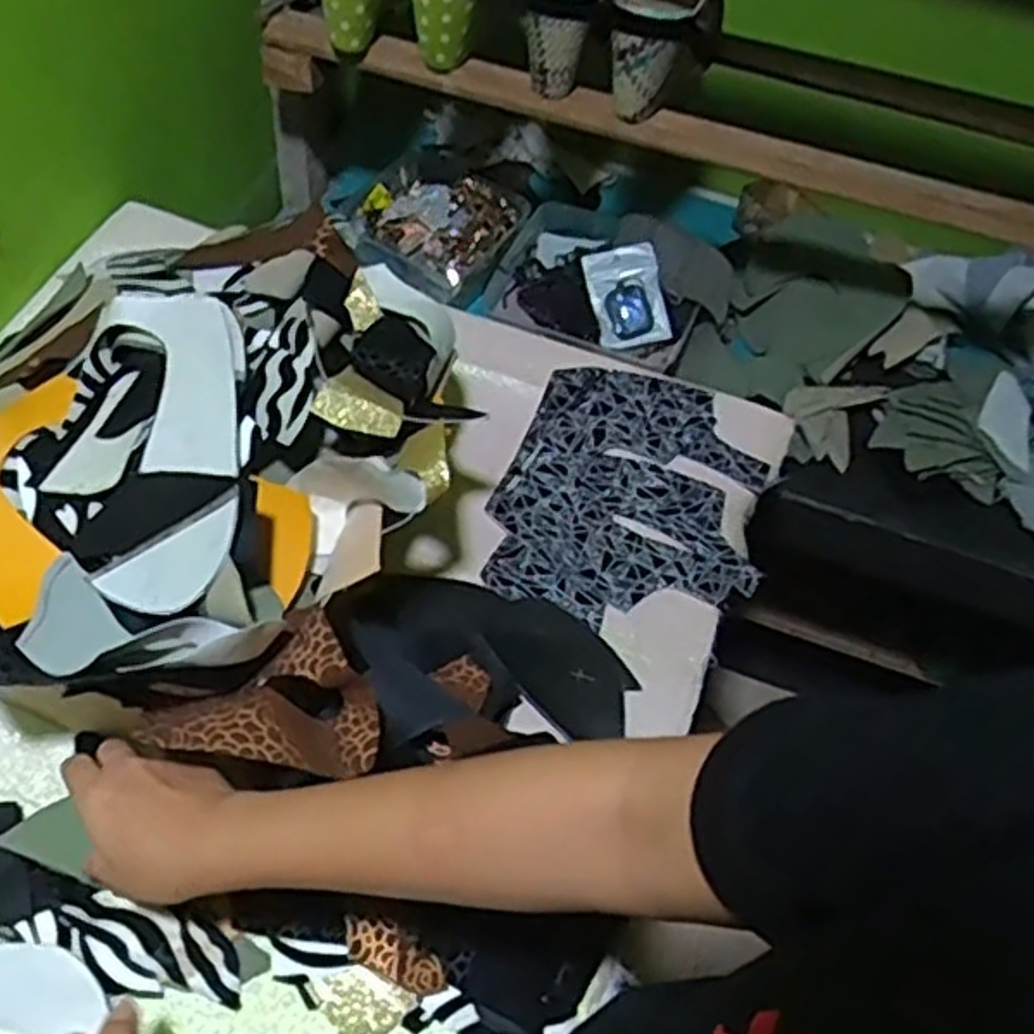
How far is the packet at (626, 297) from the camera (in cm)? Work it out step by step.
Opposite edges: (615, 247), (638, 349)
True span ~ 10.2 cm
Apparent span = sqrt((638 - 615)**2 + (349 - 247)**2) = 105 px
Focal length ~ 970 px
Distance = focal length * true span / apparent span = 970 * 10.2 / 105 = 94.2 cm
